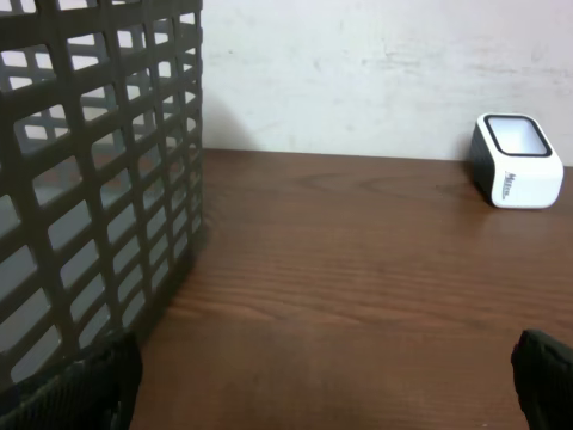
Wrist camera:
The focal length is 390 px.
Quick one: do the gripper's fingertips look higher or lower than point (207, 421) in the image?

In the image, the gripper's fingertips appear higher than point (207, 421).

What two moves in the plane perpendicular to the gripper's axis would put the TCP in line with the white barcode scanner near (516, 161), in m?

The in-plane displacement from the gripper axis to the white barcode scanner near (516, 161) amounts to 0.23 meters to the right and 0.07 meters down.

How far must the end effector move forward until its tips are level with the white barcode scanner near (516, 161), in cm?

The white barcode scanner near (516, 161) is 38 centimeters ahead.

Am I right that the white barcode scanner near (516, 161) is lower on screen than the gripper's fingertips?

No.

